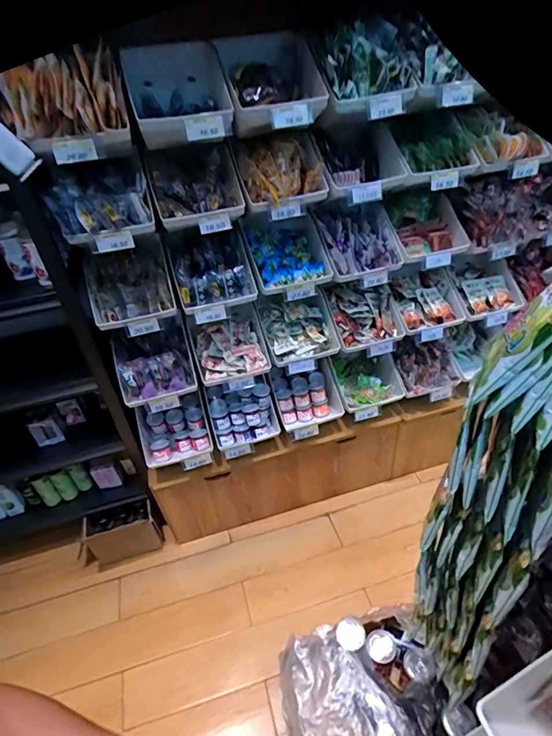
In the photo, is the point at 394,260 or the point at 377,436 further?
the point at 377,436

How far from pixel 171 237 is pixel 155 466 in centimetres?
70.8

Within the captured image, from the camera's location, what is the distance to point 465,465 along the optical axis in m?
0.385

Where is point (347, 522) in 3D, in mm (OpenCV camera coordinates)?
(281, 607, 1665)

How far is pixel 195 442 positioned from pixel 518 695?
3.716 ft

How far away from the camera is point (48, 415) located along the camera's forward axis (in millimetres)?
1385

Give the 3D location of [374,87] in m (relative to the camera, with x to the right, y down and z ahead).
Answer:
(0.225, -0.644, 0.971)

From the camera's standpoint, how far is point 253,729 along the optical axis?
1201mm

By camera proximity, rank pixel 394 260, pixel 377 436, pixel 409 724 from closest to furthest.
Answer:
pixel 409 724, pixel 394 260, pixel 377 436

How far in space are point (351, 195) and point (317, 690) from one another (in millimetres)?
1065

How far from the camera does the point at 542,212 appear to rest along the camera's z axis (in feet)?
4.146

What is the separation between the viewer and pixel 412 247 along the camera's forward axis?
1291 millimetres

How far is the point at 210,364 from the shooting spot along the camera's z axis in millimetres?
1296

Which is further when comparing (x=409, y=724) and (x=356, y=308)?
(x=356, y=308)

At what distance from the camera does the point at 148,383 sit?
4.115 feet

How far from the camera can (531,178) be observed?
123.1 centimetres

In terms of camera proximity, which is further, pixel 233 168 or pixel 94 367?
pixel 94 367

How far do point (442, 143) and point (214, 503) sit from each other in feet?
4.425

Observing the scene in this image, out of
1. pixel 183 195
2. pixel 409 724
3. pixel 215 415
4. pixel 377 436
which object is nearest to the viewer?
pixel 409 724

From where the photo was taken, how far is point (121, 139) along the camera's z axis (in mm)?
900

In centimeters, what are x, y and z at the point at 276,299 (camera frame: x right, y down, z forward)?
(0.1, -22.9, 141.6)

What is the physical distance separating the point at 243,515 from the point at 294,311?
0.829 meters

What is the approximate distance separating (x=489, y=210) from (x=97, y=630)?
1.800 m
